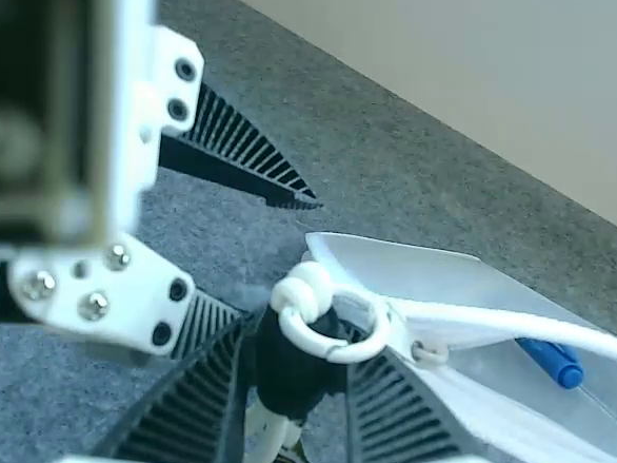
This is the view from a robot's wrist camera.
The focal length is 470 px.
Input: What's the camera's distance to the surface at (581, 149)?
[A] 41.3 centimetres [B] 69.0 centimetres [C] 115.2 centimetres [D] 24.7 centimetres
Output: A
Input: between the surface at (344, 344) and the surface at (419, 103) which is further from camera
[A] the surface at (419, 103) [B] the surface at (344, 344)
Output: A
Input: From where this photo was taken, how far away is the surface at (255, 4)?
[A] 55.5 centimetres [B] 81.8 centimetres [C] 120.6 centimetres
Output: A
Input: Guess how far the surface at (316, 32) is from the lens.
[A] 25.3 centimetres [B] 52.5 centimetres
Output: B
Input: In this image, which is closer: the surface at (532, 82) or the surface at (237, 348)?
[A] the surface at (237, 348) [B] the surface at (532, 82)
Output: A
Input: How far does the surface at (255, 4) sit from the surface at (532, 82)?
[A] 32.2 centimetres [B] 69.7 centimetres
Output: A
